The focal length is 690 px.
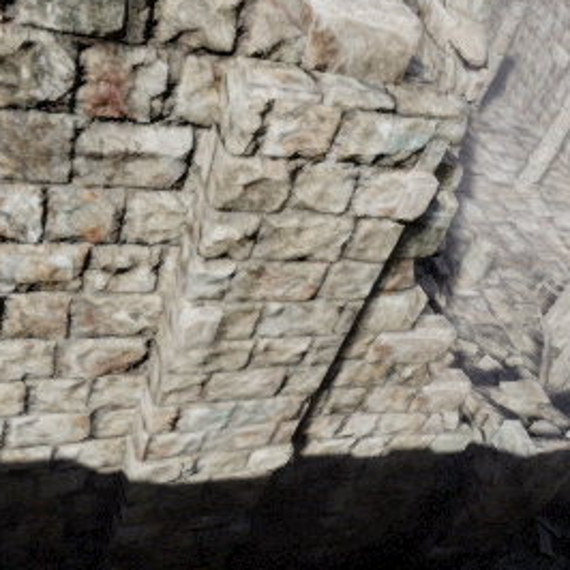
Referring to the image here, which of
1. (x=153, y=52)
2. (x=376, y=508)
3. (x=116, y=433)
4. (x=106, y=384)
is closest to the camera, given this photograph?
(x=153, y=52)

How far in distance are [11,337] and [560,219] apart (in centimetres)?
1650

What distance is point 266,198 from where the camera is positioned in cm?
395

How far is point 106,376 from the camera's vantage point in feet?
16.8

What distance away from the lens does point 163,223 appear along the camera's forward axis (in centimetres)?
428

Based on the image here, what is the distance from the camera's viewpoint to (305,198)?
4021mm

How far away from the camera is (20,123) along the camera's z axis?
11.9 feet

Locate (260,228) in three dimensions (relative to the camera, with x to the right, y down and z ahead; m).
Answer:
(-0.12, -0.31, 4.09)

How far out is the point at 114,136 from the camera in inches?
149

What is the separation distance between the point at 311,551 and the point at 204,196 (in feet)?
20.3

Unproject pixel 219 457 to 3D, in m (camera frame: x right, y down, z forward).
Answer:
(-0.53, 1.48, 5.79)

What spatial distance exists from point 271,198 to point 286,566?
644 centimetres

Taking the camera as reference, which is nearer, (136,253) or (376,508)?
(136,253)

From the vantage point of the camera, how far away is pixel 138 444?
5.48 metres

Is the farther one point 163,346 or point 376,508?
point 376,508

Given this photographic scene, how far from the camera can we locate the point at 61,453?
223 inches

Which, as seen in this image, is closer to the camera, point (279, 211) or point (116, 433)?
point (279, 211)

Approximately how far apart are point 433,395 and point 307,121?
379 centimetres

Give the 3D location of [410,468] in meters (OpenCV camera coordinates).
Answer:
(1.47, 2.15, 7.68)

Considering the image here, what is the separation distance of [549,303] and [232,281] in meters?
12.6

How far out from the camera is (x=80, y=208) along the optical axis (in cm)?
406

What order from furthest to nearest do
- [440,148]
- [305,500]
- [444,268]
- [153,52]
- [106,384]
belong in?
1. [444,268]
2. [305,500]
3. [106,384]
4. [440,148]
5. [153,52]

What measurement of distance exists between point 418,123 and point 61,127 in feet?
6.09
